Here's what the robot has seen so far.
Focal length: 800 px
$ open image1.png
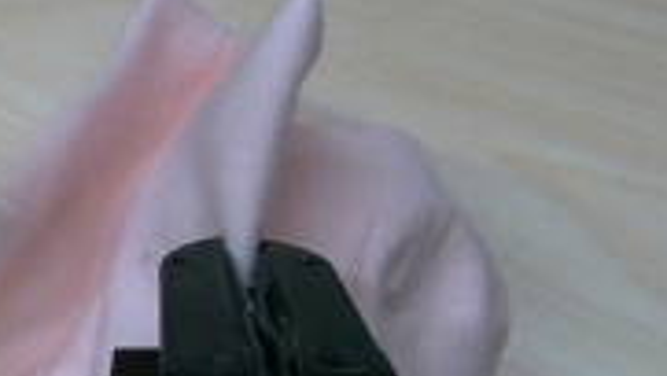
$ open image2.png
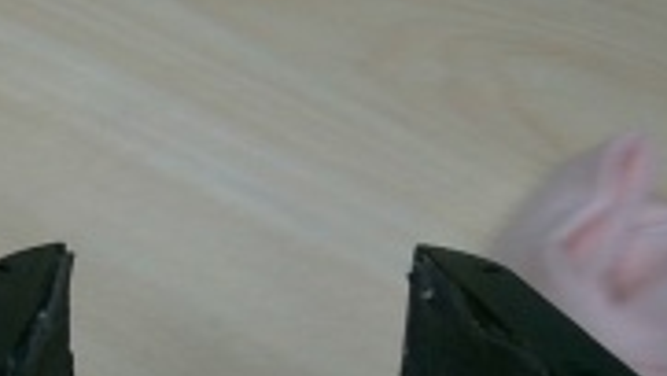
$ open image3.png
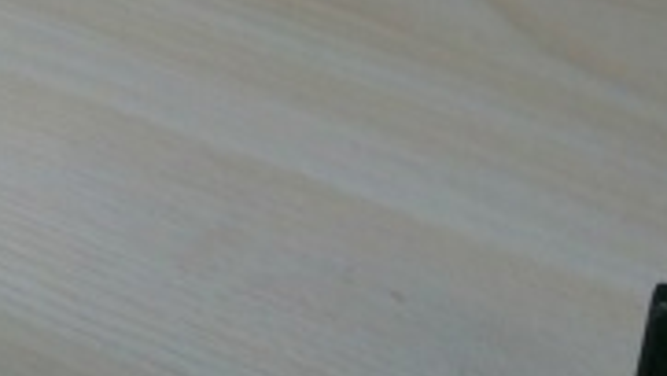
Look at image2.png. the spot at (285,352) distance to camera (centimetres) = 17.3
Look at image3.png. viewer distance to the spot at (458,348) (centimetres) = 15.3
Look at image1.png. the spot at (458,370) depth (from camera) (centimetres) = 14.4
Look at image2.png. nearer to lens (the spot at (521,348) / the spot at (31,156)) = spot at (521,348)
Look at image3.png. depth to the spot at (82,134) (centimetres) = 16.9
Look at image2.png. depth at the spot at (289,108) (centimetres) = 20.8
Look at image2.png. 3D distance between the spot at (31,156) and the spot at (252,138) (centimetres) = 5.7
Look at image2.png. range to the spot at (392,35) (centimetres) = 22.2
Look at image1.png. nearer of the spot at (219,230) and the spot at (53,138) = spot at (219,230)
